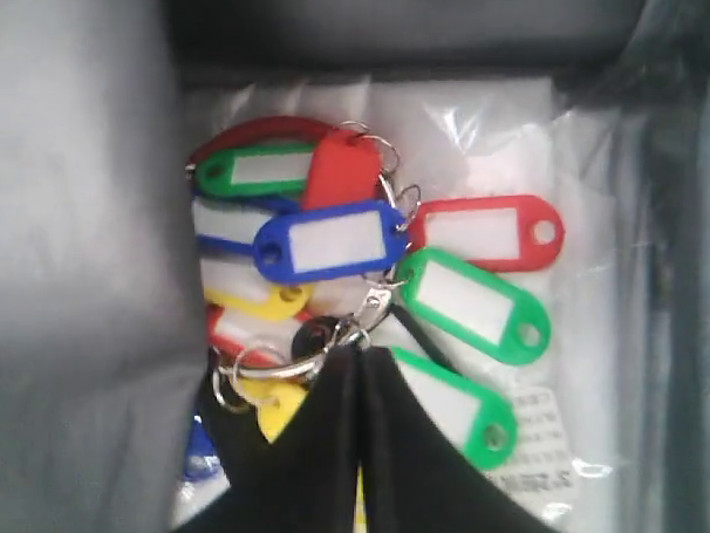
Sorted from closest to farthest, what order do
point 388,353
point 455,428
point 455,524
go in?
point 455,524, point 388,353, point 455,428

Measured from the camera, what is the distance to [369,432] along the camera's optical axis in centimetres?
8.7

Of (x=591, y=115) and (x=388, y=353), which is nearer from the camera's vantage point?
(x=388, y=353)

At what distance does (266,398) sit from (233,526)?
127 mm

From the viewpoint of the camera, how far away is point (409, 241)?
18.9 cm

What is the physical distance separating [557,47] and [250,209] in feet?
0.38

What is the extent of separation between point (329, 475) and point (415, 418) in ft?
0.06

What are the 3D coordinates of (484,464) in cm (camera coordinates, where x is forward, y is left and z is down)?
(17.4, -3.8, 5.8)

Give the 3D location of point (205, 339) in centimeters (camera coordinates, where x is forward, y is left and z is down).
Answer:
(19.5, 5.0, 2.4)

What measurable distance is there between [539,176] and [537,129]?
0.055 feet

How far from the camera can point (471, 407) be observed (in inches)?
6.92

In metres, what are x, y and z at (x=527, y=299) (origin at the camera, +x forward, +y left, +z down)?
(0.181, -0.054, 0.010)

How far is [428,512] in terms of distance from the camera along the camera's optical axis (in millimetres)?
66

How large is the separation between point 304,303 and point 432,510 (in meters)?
0.13

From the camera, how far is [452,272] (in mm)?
184

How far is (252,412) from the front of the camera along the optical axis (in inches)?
7.49

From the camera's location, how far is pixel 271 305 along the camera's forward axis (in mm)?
192

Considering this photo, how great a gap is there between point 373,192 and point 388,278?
2.9cm

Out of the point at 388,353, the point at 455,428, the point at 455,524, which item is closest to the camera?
the point at 455,524

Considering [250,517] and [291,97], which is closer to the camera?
[250,517]

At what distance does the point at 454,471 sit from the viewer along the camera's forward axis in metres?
0.08

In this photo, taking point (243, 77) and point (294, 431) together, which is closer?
point (294, 431)

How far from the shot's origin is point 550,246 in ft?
0.61
